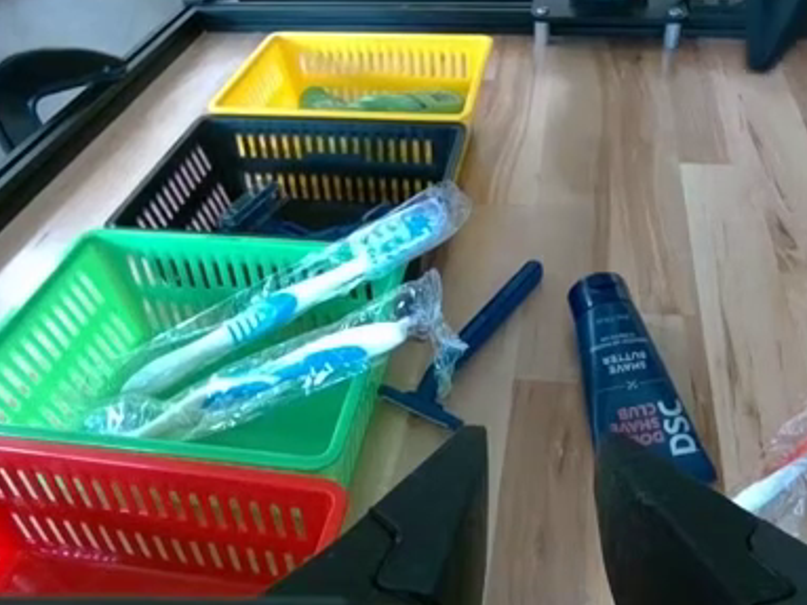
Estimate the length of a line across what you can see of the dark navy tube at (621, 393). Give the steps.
Actual span ≈ 3.6 cm
Edge pixels: (588, 410), (666, 372)
Apparent span = √((666 − 588)² + (410 − 372)²) = 87 px
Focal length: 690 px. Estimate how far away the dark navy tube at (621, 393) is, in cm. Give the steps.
Distance = focal length × actual span / apparent span = 690 × 3.6 / 87 = 28.6 cm
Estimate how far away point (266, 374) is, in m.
0.243
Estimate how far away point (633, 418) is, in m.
0.276
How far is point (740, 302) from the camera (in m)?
0.340
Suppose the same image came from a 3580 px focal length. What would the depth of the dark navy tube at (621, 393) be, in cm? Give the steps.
Distance = focal length × actual span / apparent span = 3580 × 3.6 / 87 = 148.1 cm
